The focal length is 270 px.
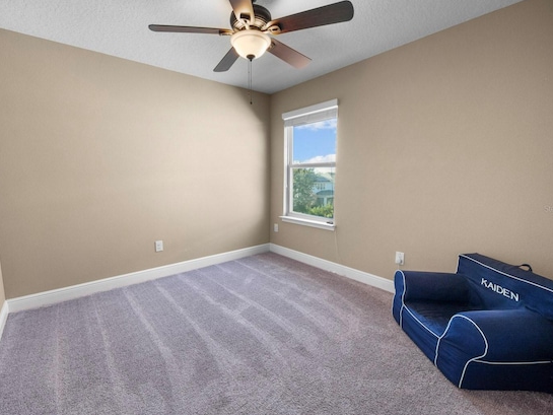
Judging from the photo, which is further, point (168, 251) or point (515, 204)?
point (168, 251)

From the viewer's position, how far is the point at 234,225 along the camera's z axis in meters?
3.93

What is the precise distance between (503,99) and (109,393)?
11.2 ft

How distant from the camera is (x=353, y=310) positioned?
251cm

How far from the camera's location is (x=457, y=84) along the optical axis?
241cm

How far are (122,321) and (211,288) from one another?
3.08 ft

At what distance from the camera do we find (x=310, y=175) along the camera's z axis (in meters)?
3.84

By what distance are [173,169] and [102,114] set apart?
0.93 metres

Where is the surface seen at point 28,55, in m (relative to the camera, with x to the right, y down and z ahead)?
(-2.22, -1.36, 2.22)

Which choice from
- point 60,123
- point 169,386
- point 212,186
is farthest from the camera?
point 212,186

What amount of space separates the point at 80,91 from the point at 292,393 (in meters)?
3.18

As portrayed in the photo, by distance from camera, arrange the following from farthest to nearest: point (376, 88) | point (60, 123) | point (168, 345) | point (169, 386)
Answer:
1. point (376, 88)
2. point (60, 123)
3. point (168, 345)
4. point (169, 386)

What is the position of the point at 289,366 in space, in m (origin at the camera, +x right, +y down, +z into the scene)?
(0.08, 1.06, 1.76)

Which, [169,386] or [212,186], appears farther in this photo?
[212,186]

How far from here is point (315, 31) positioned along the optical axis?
2.38 m

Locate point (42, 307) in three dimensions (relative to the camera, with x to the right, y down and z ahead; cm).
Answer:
(-224, 96, 237)

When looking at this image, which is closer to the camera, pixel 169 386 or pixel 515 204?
pixel 169 386

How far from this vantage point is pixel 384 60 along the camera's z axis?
9.35 feet

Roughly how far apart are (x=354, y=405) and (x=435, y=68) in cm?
275

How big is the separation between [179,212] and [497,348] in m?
3.12

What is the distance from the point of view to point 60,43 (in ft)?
7.77

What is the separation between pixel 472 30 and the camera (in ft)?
7.53

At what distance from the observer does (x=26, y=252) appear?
231 centimetres
